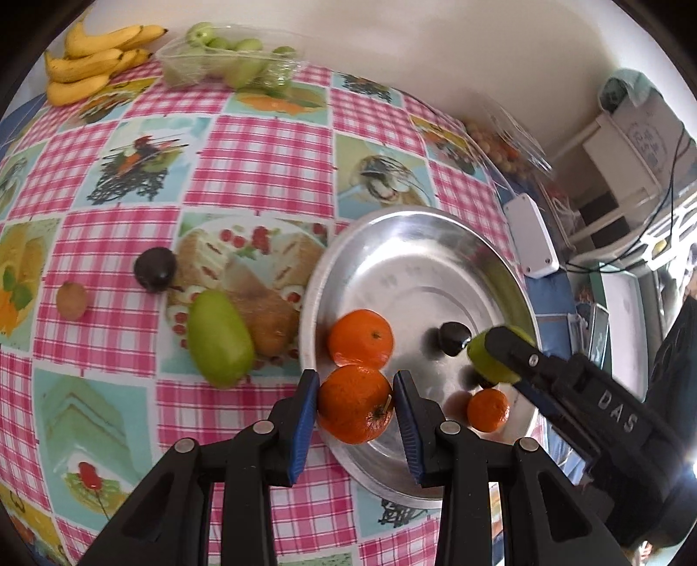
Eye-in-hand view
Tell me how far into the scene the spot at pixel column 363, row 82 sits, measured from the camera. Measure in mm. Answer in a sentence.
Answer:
The distance between the lens and the spot at pixel column 363, row 82 is 312 mm.
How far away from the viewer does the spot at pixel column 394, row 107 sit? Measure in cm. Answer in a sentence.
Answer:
The spot at pixel column 394, row 107 sits 31.9 cm from the camera.
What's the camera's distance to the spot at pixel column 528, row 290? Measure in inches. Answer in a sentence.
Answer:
In camera coordinates, the spot at pixel column 528, row 290 has a depth of 11.7 in.
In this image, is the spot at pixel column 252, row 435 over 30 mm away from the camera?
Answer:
yes
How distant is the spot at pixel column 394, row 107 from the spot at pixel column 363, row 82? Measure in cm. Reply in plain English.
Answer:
Straight-line distance, the spot at pixel column 363, row 82 to the spot at pixel column 394, row 107: 7.0 cm.
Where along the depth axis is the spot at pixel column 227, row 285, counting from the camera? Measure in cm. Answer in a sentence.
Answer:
The distance between the lens and the spot at pixel column 227, row 285 is 16.3 cm.
